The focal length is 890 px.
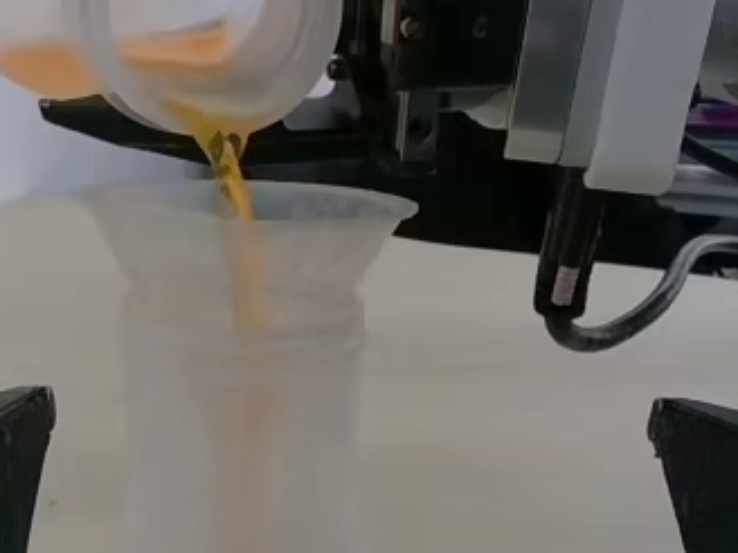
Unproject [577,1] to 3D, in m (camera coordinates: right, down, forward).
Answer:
(0.037, -0.049, 0.168)

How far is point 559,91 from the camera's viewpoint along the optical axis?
0.578 ft

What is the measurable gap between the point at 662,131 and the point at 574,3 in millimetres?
28

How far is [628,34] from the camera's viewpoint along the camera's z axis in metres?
0.17

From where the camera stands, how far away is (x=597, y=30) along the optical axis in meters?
0.17

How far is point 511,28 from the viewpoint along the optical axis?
0.594 feet

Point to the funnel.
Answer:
(250, 241)

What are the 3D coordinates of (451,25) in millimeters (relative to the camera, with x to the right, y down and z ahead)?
(15, -48, 179)

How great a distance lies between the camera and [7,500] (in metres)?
0.08

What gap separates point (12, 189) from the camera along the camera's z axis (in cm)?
82.8

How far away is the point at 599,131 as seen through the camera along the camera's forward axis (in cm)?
17.4

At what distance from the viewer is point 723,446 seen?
0.09 meters
